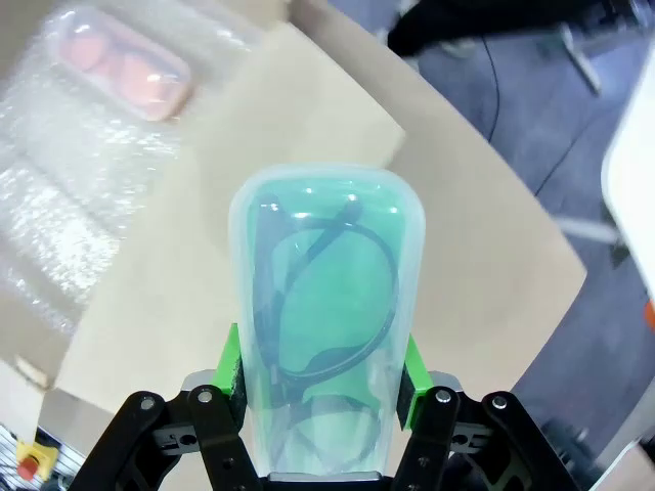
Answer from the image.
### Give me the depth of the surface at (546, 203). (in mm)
1302

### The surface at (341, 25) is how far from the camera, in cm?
31.4

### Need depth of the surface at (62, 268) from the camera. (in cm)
30.7

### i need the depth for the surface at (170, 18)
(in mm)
277

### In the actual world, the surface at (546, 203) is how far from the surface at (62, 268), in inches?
60.3

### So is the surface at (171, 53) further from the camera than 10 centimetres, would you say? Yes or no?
yes

